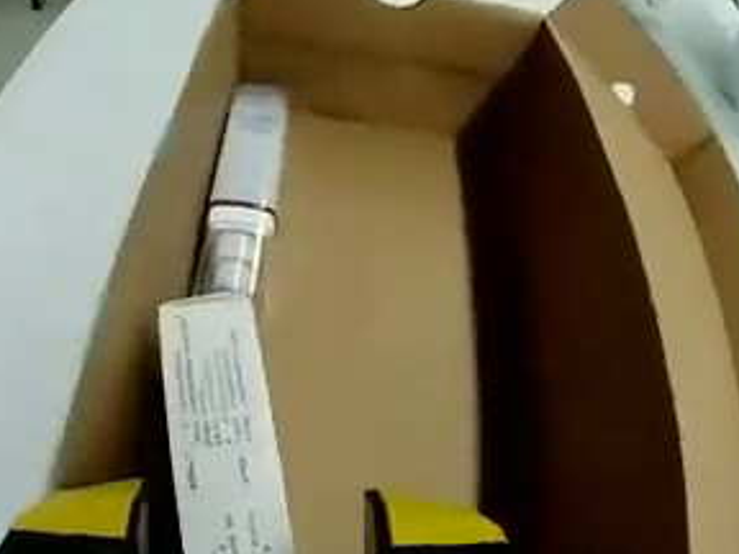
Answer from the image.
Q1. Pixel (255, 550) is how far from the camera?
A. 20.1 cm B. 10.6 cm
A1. B.

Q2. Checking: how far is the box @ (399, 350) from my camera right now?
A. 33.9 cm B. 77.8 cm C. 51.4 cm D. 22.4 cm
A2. D.

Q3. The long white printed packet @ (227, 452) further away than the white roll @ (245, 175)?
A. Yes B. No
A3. B.

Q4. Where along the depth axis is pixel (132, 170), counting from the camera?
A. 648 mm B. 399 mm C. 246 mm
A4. C.

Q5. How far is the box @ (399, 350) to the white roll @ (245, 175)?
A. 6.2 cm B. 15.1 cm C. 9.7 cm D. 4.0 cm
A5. C.

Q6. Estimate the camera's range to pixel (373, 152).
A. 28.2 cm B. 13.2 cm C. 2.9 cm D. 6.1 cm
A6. A.

